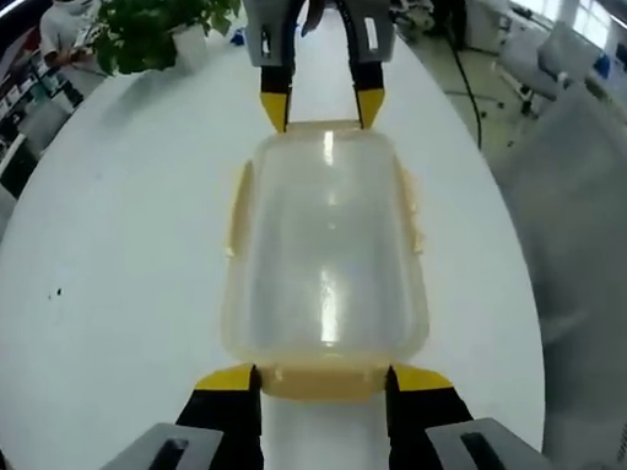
**Question:** Would you say the spot at (486, 287) sits under 100 millimeters away from the camera? Yes or no?
**Answer:** No.

**Question:** How far from the camera would you say the spot at (401, 263) is? I need it in mm. No need to be exact. Answer in a sentence.
**Answer:** The distance from the camera to the spot at (401, 263) is 175 millimeters.

**Question:** Is the white table at pixel (115, 269) more remote from the camera than the container at pixel (324, 250)? Yes or no?
**Answer:** Yes.

**Question:** Is the camera more than 100 millimeters away from the spot at (141, 269)? Yes or no?
**Answer:** Yes.

**Question:** distance camera the spot at (428, 75)
I need it in mm. No need to be exact. Answer in a sentence.
**Answer:** Seen from the camera, the spot at (428, 75) lies at a depth of 381 millimeters.

**Question:** The spot at (523, 291) is how far from the camera? I need it in mm. No need to be exact. Answer in a sentence.
**Answer:** The picture puts the spot at (523, 291) at a depth of 189 millimeters.

